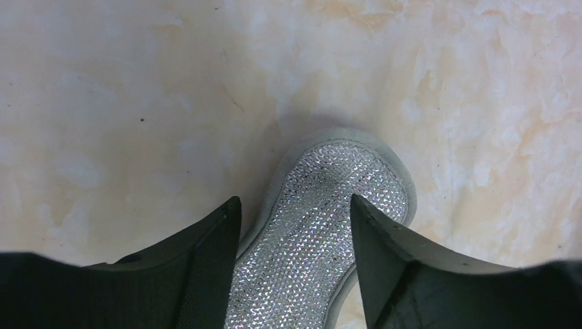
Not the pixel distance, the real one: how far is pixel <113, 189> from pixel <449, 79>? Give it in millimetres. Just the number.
195
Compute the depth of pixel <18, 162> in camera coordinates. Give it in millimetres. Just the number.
120
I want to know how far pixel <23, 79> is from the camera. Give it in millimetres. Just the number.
115
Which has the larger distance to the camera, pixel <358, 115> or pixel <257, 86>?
pixel <358, 115>
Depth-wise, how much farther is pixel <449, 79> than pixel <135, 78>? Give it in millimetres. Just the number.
56
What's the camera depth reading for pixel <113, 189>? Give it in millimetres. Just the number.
133
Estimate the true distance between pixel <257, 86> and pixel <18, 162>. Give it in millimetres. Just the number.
105
